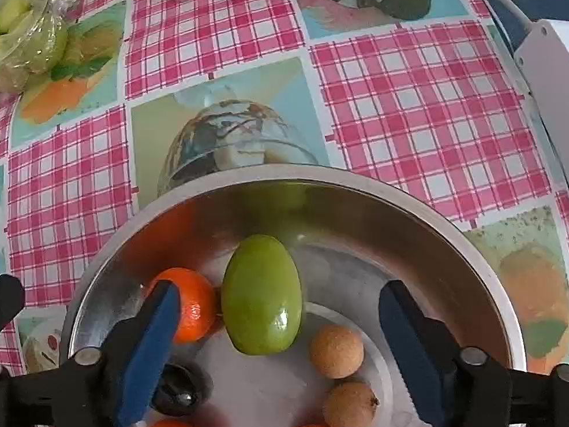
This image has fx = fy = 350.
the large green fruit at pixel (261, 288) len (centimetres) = 5.5
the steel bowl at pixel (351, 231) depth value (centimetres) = 16.8
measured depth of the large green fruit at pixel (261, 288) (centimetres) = 15.0
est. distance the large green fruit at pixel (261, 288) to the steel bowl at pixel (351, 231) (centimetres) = 5.2
